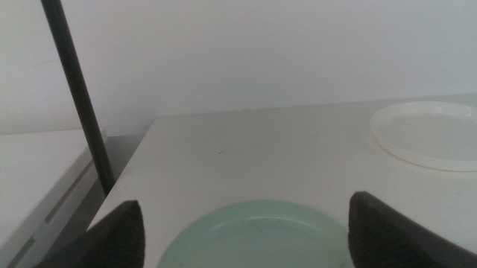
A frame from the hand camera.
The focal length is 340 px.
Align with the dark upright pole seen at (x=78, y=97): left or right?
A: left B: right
A
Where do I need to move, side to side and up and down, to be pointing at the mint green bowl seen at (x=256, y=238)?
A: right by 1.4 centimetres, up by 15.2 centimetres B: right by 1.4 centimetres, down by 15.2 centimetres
B
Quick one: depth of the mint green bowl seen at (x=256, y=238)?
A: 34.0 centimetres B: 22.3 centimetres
A
